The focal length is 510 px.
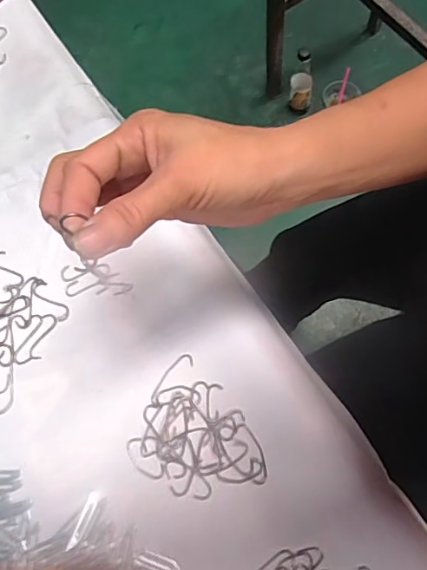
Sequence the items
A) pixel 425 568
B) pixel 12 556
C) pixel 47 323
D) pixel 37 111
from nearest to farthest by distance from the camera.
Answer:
pixel 425 568 < pixel 12 556 < pixel 47 323 < pixel 37 111

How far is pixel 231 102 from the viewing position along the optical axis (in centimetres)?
131.1

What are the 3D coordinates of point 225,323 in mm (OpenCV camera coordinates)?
(11, 26, 390)

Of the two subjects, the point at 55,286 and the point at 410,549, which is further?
the point at 55,286

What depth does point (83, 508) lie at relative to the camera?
37.0cm

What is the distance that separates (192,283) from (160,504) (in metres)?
0.152

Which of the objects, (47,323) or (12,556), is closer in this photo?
(12,556)

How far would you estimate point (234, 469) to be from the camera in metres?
0.363

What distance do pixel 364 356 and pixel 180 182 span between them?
13.66 inches

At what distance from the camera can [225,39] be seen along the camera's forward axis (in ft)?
4.591

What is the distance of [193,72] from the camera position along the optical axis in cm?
142.5

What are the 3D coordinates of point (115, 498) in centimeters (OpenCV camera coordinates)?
(-6.2, 13.8, 36.9)

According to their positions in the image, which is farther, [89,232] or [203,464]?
[203,464]

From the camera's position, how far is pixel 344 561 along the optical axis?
13.36 inches

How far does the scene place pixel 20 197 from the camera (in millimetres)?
435

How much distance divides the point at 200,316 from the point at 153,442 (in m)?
0.092

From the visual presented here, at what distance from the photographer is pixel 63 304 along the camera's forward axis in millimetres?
408

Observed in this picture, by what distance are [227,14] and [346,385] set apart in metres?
1.273

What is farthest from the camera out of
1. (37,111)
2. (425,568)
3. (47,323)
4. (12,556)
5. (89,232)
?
(37,111)

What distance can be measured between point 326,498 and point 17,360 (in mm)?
240

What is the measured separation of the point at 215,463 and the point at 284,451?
47mm

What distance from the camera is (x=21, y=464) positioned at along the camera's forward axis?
0.381m

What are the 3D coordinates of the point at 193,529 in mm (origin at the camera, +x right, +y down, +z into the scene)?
(-11, 156, 359)
